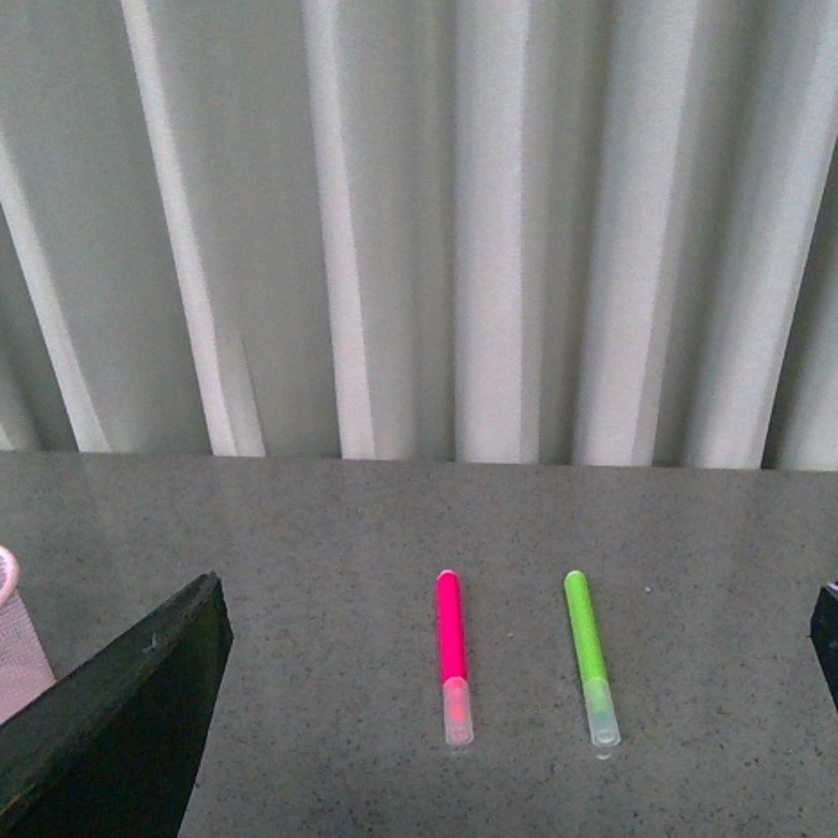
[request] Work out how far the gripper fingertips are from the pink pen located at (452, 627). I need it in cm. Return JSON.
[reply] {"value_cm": 36.6}
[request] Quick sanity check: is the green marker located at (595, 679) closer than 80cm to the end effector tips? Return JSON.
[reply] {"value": true}
